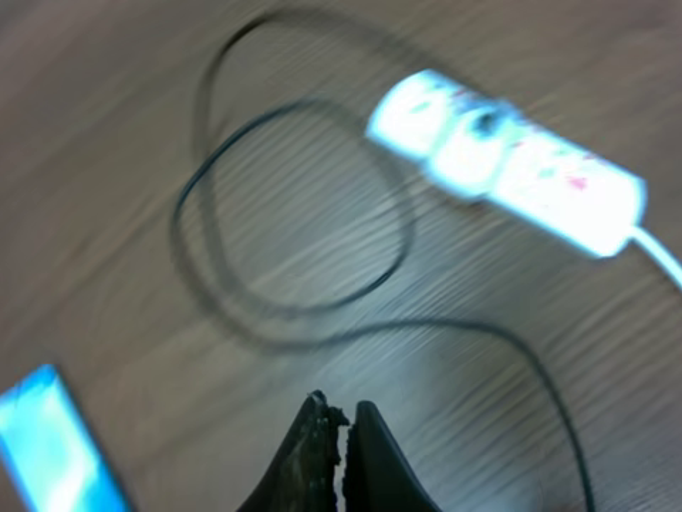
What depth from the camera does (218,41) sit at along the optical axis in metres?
0.43

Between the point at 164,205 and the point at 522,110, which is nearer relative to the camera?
the point at 522,110

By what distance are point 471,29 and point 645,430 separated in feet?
1.13

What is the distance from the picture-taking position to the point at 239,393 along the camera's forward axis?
382mm

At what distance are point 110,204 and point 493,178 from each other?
33.5cm

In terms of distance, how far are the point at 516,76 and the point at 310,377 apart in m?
0.30

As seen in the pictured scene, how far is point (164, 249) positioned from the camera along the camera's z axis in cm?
40.9

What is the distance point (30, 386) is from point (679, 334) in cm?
53.4

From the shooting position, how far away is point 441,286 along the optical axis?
1.202 ft

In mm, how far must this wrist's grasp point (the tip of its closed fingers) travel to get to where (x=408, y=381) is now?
279

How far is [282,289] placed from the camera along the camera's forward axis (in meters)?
0.39

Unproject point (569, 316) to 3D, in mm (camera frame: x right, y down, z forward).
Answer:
(175, 46, 348)

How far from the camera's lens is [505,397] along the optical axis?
348 millimetres

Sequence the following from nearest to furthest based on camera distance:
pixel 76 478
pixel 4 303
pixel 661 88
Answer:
pixel 661 88 < pixel 76 478 < pixel 4 303

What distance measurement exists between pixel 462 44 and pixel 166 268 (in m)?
0.32

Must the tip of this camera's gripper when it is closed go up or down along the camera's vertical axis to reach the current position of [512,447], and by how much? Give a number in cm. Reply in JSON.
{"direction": "down", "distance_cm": 11.0}

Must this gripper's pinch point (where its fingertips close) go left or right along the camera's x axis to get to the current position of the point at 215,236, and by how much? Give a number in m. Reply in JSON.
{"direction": "left", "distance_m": 0.111}

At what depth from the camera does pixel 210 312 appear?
0.40m

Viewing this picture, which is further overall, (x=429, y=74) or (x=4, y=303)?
(x=4, y=303)

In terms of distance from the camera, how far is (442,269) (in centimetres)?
36.8

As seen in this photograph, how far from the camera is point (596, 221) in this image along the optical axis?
12.99 inches

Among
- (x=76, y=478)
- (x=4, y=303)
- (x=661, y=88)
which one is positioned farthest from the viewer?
(x=4, y=303)

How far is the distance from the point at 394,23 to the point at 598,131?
0.19 m

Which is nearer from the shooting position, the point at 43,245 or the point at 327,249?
the point at 327,249

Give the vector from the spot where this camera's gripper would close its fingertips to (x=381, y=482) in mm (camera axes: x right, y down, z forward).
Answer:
(4, -3, -32)

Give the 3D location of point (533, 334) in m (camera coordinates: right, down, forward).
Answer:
(0.148, 0.061, 0.350)

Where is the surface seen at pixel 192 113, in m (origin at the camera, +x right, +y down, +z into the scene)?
(-0.135, -0.130, 0.422)
